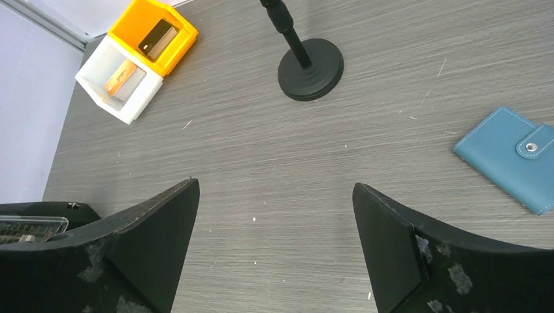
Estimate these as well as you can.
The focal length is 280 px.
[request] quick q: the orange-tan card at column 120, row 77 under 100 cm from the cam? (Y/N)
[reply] Y
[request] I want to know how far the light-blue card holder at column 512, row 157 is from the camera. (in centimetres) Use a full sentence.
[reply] Measured from the camera, the light-blue card holder at column 512, row 157 is 30.3 cm away.
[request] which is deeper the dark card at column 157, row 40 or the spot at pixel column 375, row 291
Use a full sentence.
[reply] Out of the dark card at column 157, row 40 and the spot at pixel column 375, row 291, the one further from the camera is the dark card at column 157, row 40.
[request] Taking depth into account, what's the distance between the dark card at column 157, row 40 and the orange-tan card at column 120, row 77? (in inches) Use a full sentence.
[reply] The 3D distance between the dark card at column 157, row 40 and the orange-tan card at column 120, row 77 comes to 4.6 in.
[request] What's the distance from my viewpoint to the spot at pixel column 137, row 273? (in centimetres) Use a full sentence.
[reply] The distance from the camera to the spot at pixel column 137, row 273 is 8.9 cm.
